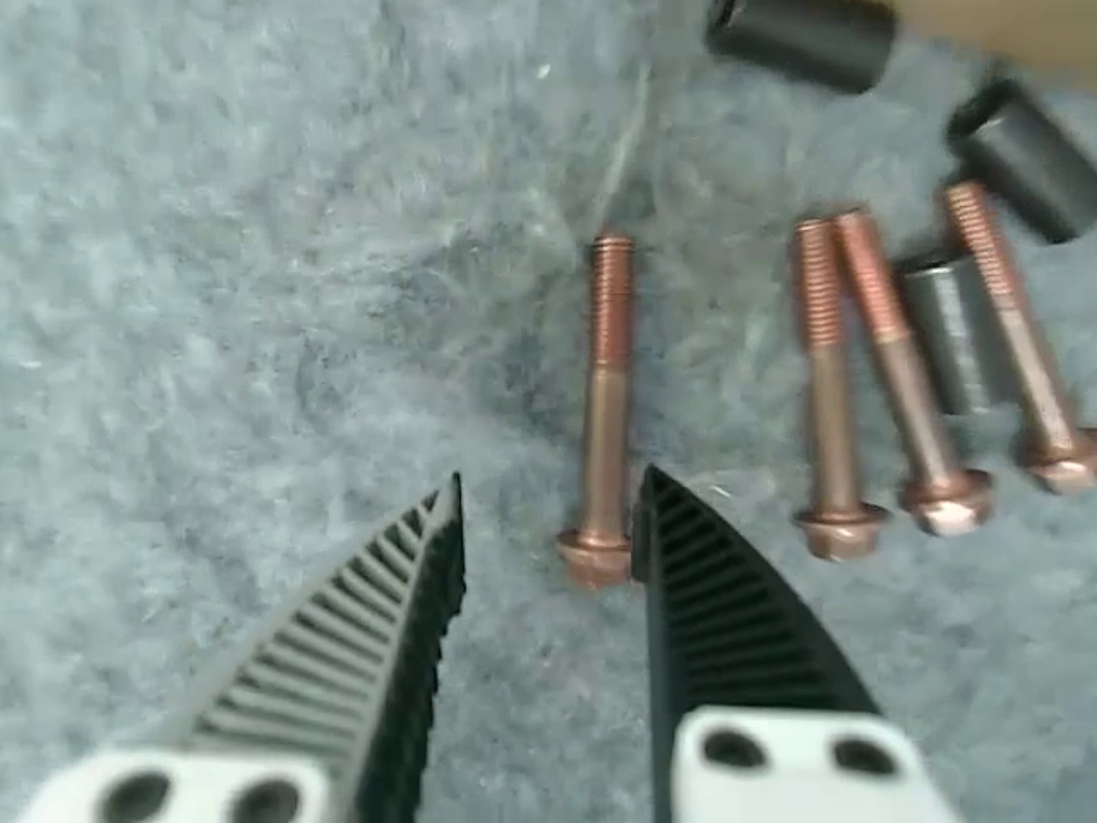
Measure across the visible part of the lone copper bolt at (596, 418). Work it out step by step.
Real span ~ 7.3 cm
Edge pixels: (594, 585), (599, 237)
Span in the image = sqrt((599 - 594)**2 + (585 - 237)**2) = 348 px
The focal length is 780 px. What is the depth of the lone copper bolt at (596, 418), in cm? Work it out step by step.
Distance from the camera = focal length * real span / span in the image = 780 * 7.3 / 348 = 16.4 cm
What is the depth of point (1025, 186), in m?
0.162
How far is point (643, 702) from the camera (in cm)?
18.0
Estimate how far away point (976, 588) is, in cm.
17.8
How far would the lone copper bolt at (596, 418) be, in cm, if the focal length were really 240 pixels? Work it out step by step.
Distance from the camera = focal length * real span / span in the image = 240 * 7.3 / 348 = 5.0 cm
